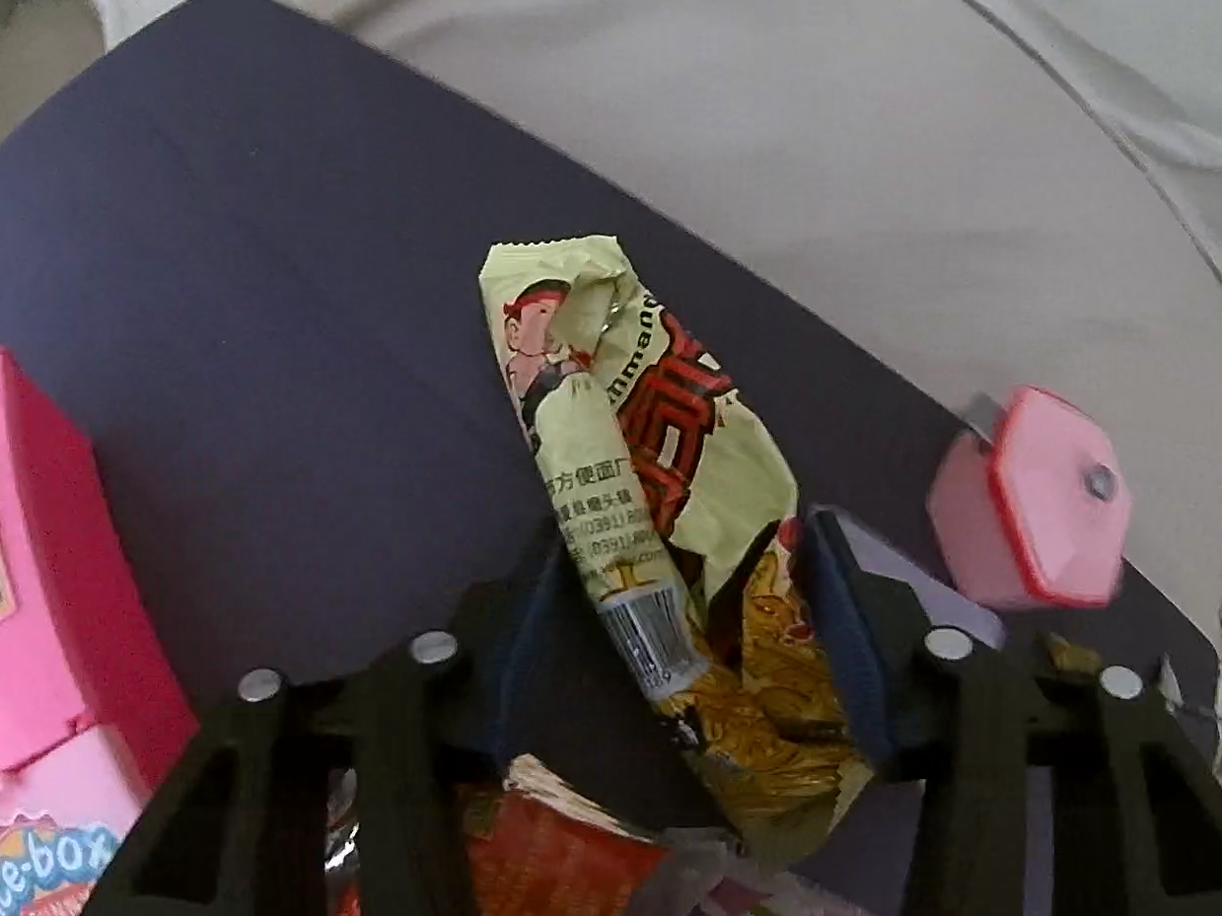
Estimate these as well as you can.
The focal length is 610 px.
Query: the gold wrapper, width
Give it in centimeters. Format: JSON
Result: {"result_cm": 4.5}
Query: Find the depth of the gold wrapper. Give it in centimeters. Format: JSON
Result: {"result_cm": 11.8}
